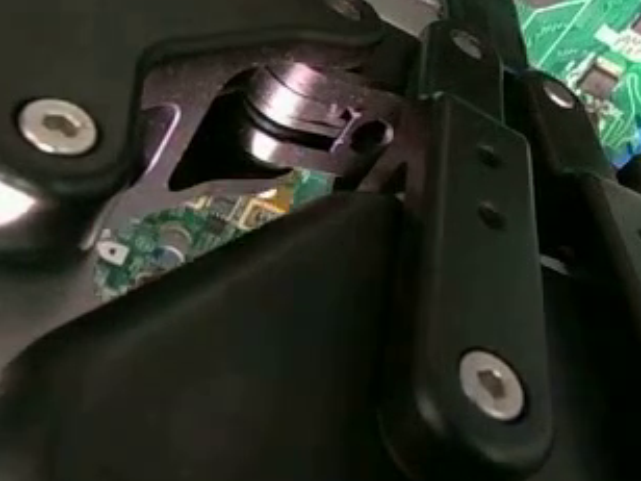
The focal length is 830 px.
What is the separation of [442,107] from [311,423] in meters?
0.05

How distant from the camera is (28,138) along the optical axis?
0.07 metres

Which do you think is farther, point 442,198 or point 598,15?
point 598,15

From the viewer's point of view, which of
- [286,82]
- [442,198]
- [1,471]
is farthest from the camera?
[286,82]

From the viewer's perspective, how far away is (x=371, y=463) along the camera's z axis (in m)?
0.07

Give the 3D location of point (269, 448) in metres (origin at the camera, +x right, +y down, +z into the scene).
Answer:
(-0.004, 0.016, 0.065)

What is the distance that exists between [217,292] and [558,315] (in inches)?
1.64

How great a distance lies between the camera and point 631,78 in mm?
163

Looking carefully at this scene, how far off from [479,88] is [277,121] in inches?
1.17

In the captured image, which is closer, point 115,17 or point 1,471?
point 1,471

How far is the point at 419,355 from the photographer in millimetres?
70

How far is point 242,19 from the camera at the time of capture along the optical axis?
0.336 feet

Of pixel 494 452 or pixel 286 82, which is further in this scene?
pixel 286 82

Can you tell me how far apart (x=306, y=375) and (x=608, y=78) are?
0.383 ft

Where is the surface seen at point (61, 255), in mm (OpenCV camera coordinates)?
(-24, 1, 79)

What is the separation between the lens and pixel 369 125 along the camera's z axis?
0.408 ft

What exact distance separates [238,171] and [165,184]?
13 mm

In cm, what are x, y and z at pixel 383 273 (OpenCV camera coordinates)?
(0.7, 0.3, 8.6)

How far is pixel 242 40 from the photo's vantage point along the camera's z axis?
0.10 m

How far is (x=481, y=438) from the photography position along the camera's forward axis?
66 mm

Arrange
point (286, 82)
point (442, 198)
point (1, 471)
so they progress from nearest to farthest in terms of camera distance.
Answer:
point (1, 471) → point (442, 198) → point (286, 82)

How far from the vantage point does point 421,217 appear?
8.6cm

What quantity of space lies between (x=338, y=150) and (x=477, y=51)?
0.091 feet
